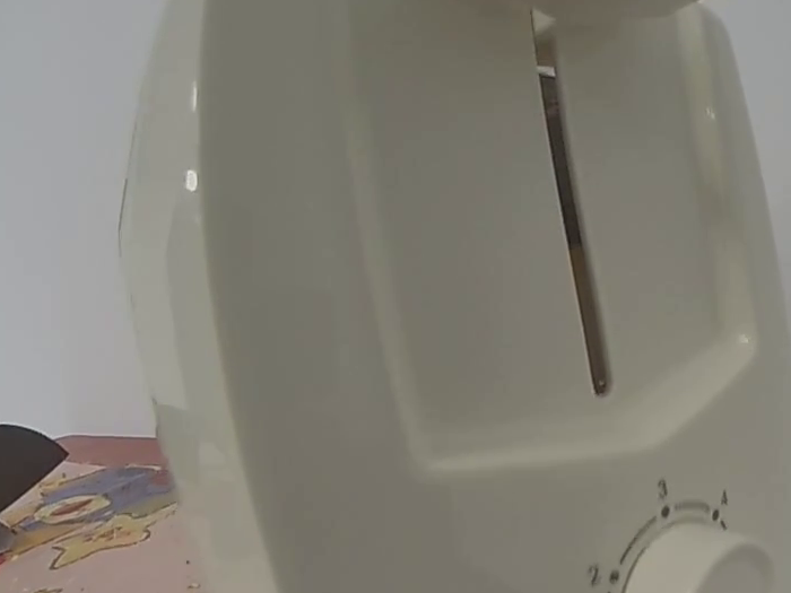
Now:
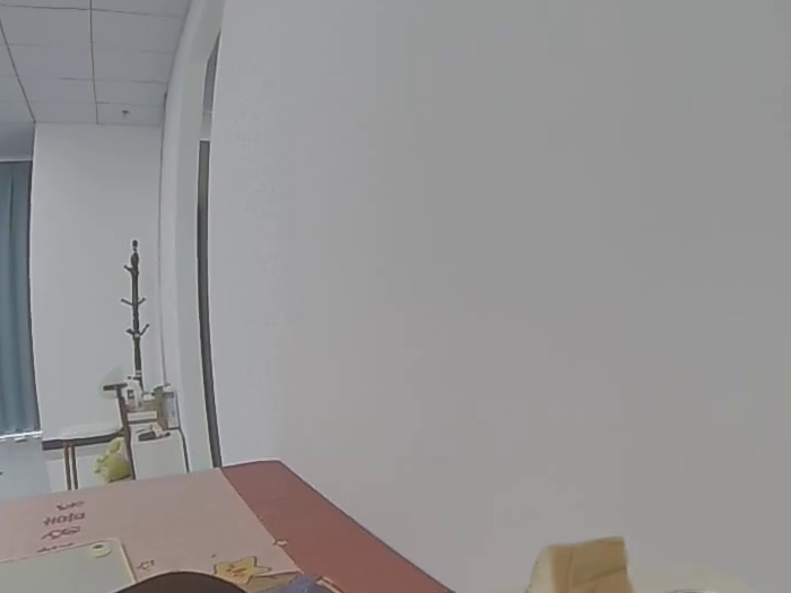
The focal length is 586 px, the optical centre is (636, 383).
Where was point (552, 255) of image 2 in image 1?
hidden
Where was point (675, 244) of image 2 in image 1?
hidden
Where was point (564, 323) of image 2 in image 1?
hidden
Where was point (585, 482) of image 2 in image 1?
hidden
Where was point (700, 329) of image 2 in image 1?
hidden
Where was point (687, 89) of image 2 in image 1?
out of view
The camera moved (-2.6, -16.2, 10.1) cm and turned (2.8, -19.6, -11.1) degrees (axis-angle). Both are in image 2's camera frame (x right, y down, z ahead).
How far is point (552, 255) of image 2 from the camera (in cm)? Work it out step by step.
Same point in image 1: hidden, so can't triangulate
Depth by eye ≈ 35.5 cm
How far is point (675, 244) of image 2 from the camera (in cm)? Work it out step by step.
Same point in image 1: hidden, so can't triangulate
Depth by eye ≈ 28.7 cm
